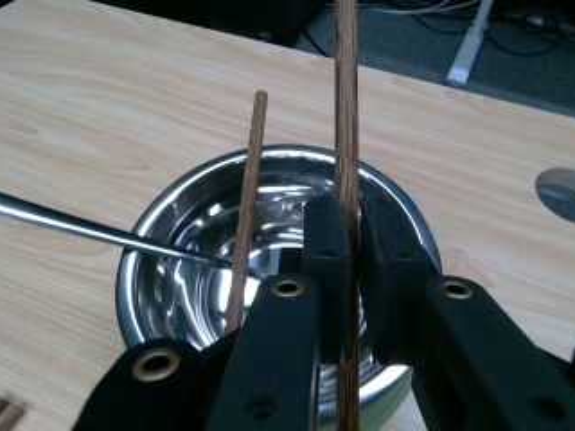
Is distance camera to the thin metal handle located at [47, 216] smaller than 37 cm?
Yes

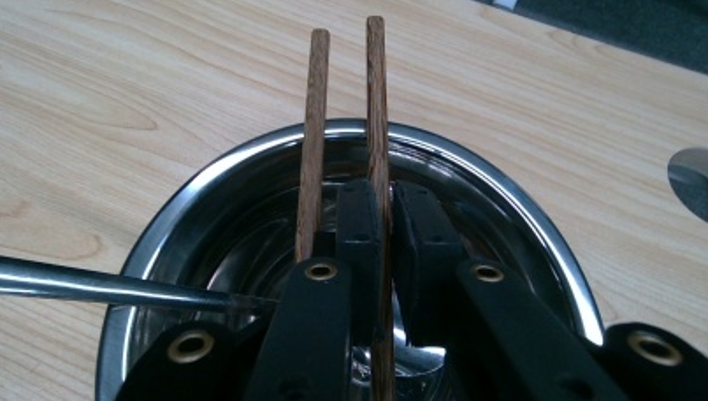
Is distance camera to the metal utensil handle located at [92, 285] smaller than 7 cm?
No

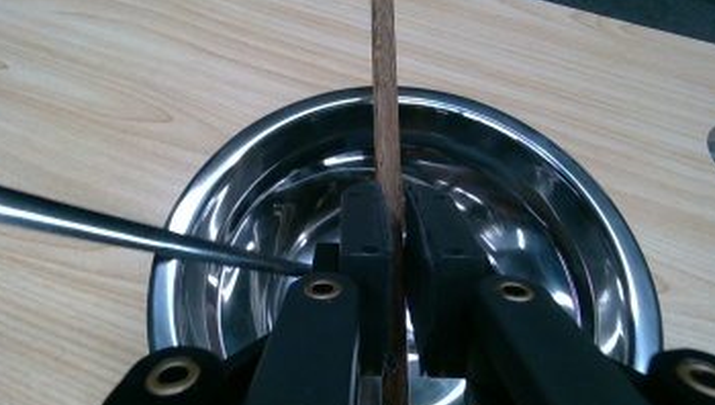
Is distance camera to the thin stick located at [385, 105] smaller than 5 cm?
No

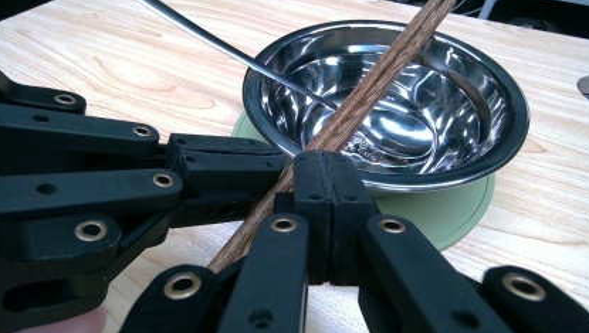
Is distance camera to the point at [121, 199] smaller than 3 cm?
No

